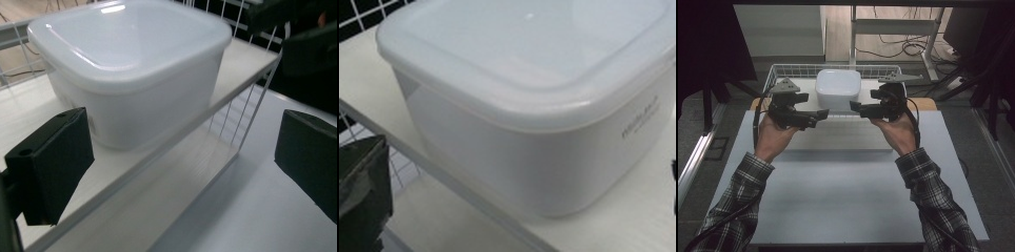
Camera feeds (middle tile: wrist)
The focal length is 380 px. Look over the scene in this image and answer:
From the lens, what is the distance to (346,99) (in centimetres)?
25.1

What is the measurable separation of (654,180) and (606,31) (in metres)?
0.071

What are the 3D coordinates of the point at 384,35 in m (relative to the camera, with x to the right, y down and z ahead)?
(-0.057, -0.042, 0.176)

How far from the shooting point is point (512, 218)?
0.539ft

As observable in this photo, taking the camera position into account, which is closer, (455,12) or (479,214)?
(455,12)

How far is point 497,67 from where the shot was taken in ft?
0.467

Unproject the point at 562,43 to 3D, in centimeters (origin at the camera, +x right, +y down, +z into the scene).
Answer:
(2.2, -3.3, 15.1)

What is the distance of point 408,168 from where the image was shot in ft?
1.554

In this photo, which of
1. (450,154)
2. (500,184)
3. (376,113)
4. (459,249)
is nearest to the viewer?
(500,184)

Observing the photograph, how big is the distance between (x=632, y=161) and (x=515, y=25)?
8.1 centimetres

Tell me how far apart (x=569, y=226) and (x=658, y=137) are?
0.069 meters

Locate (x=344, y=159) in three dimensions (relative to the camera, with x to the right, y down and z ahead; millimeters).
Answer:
(-37, 8, 84)

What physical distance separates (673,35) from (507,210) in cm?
9.9

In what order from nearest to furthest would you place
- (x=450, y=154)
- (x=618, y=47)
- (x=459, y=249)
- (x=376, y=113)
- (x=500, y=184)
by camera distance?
(x=618, y=47) → (x=500, y=184) → (x=450, y=154) → (x=376, y=113) → (x=459, y=249)

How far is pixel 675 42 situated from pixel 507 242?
0.896 feet

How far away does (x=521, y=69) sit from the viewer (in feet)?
0.456

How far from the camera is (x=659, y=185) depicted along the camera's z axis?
6.65 inches

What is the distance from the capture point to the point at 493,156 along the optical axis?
15.6 centimetres

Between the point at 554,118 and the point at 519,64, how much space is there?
31mm

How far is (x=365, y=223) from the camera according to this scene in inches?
3.25

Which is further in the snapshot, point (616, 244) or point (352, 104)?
point (352, 104)

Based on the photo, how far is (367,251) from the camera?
84mm
